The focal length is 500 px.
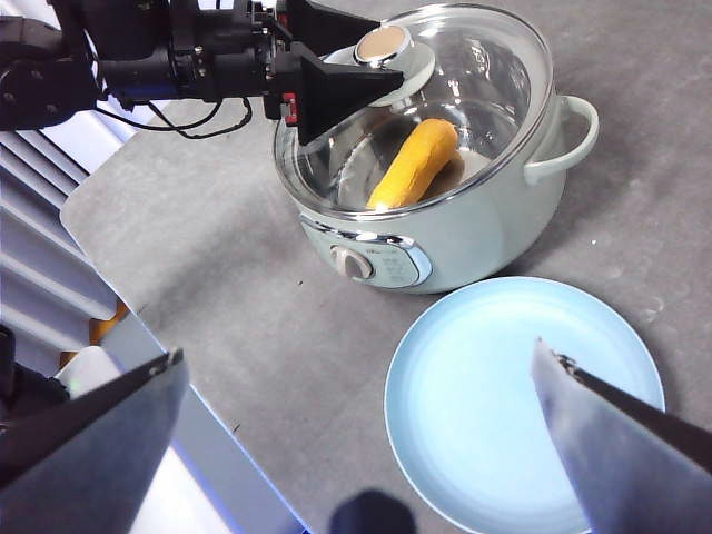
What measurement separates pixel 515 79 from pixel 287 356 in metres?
0.327

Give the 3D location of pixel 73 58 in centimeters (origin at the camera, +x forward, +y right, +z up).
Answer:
(32.1, -18.6, 13.2)

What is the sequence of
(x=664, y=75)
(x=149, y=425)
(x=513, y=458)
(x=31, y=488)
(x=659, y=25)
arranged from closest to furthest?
(x=31, y=488), (x=149, y=425), (x=513, y=458), (x=664, y=75), (x=659, y=25)

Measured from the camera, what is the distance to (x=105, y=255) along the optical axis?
684mm

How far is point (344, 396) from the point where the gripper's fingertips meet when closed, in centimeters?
32.8

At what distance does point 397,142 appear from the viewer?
1.707ft

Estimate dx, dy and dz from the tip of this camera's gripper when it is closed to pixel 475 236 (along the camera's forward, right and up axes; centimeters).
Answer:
(24.9, 8.5, 4.8)

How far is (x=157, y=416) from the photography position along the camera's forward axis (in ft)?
0.366

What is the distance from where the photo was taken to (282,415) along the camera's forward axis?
0.461 meters

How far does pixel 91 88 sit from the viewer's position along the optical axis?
1.107ft

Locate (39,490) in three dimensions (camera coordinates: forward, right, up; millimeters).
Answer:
(77, -50, -35)

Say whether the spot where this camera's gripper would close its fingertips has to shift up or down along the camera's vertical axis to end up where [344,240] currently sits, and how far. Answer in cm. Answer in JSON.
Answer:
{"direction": "up", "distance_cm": 4.5}

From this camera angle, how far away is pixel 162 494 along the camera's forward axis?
1.561 feet

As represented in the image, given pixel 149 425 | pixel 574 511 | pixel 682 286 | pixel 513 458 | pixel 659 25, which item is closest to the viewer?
pixel 149 425

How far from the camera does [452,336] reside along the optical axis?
1.413 ft

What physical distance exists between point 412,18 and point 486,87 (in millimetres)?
93

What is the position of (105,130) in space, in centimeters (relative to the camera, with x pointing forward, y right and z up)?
(142.0, -73.1, 37.9)

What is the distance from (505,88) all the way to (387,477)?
0.348 metres

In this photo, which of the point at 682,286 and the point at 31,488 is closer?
the point at 31,488

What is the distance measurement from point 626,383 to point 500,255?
0.131m

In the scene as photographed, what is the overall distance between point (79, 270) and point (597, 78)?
165.0 centimetres

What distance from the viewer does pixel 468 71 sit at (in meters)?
0.472

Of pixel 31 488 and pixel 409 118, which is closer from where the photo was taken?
pixel 31 488

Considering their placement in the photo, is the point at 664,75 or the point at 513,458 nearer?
the point at 513,458

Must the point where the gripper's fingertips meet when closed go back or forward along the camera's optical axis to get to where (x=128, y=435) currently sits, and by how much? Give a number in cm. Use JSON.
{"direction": "back", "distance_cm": 3.3}

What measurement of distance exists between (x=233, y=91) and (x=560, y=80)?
1.217ft

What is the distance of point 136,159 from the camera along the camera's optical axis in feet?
2.581
